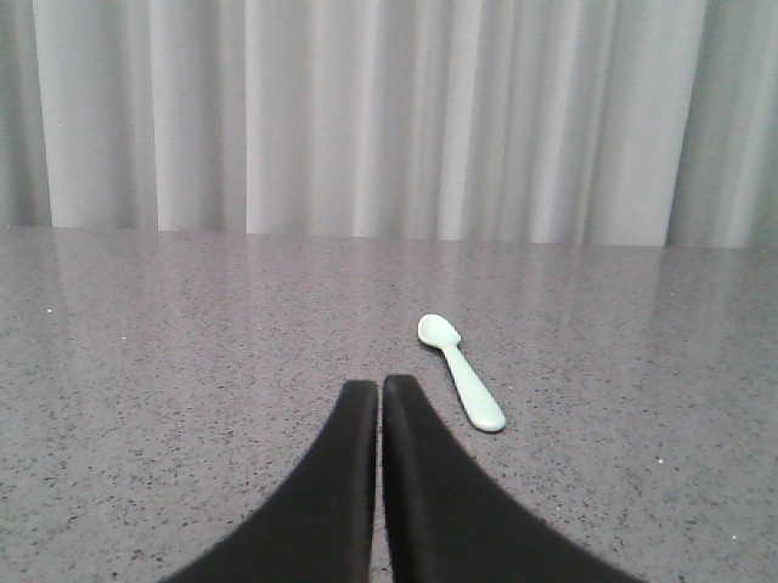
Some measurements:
hand lateral shift for the spoon:
Right by 5.7 cm.
